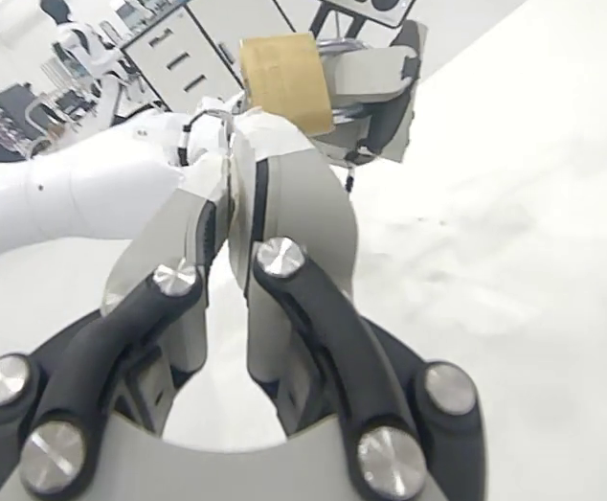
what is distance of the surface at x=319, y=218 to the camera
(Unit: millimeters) Around 109 millimeters
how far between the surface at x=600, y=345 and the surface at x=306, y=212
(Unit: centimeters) Around 24.8 centimeters
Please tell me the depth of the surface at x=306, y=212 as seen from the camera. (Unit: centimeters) Around 10.8 centimeters
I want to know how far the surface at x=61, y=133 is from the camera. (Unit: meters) Around 5.546 meters
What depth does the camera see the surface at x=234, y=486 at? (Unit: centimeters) Around 6.9 centimeters
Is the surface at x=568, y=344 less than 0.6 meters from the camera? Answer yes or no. Yes
